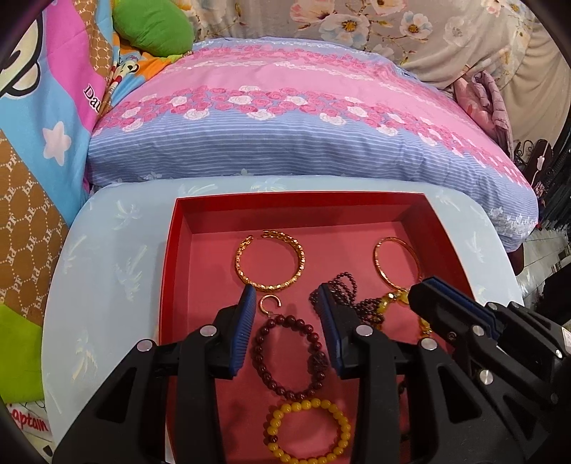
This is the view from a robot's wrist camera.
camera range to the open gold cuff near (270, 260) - 191 millimetres
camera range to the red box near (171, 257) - 139 millimetres
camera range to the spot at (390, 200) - 201 millimetres
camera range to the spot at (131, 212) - 206 millimetres
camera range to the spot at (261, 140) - 261 millimetres
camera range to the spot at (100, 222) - 193 millimetres
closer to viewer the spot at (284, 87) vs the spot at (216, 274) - the spot at (216, 274)
